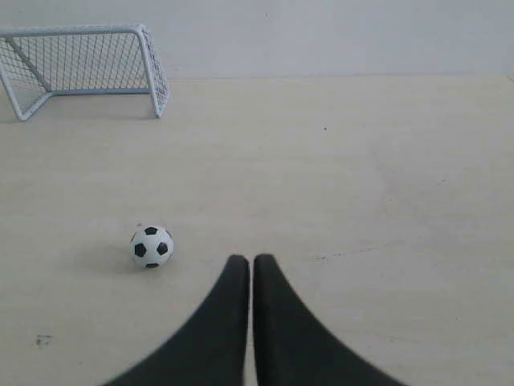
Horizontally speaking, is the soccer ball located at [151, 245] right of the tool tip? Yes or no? No
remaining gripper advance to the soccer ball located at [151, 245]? Approximately 18.5 cm
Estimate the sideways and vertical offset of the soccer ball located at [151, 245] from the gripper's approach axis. 8.3 cm left, 9.5 cm down
